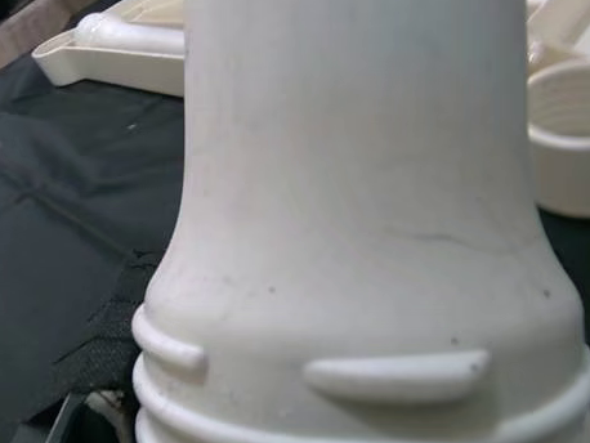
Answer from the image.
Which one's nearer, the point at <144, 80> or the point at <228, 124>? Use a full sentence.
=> Of the point at <144, 80> and the point at <228, 124>, the one in front from the camera's view is the point at <228, 124>.
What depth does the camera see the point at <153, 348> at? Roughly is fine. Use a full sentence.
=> From the viewpoint of this photo, the point at <153, 348> is 60 mm away.
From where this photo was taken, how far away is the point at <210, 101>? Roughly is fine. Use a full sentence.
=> Along the camera's viewing axis, the point at <210, 101> is 62 mm out.
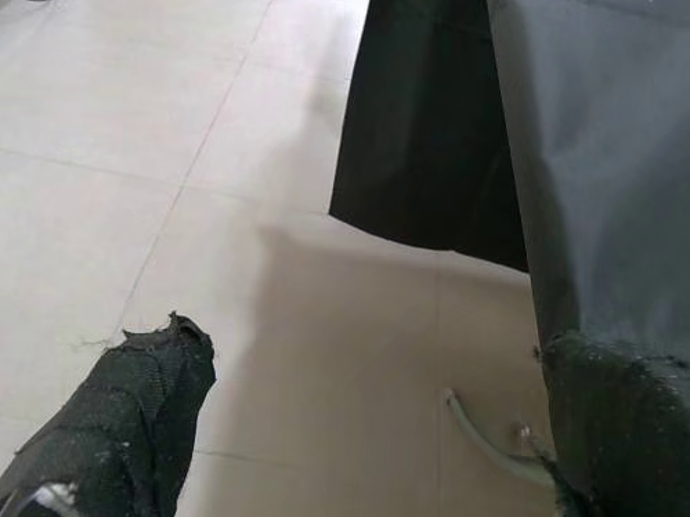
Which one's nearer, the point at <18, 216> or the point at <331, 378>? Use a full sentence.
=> Of the point at <18, 216> and the point at <331, 378>, the one in front from the camera's view is the point at <331, 378>.
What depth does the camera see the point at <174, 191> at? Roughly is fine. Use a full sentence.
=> From the viewpoint of this photo, the point at <174, 191> is 1144 mm away.
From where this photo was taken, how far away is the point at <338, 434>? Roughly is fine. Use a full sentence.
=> Along the camera's viewing axis, the point at <338, 434> is 822 mm out.
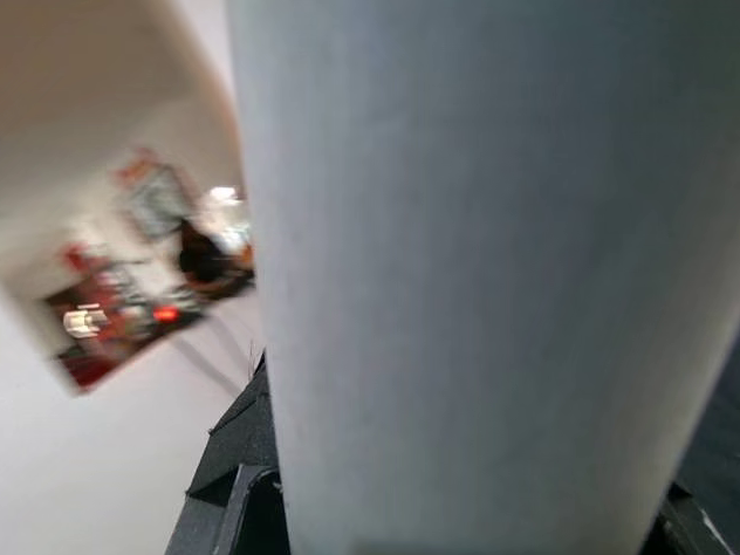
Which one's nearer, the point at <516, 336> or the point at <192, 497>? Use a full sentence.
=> Of the point at <516, 336> and the point at <192, 497>, the one in front from the camera's view is the point at <516, 336>.
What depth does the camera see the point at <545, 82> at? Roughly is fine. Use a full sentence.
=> From the viewpoint of this photo, the point at <545, 82> is 38 mm away.
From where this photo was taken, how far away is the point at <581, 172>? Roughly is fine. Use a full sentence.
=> Along the camera's viewing axis, the point at <581, 172> is 40 mm out.
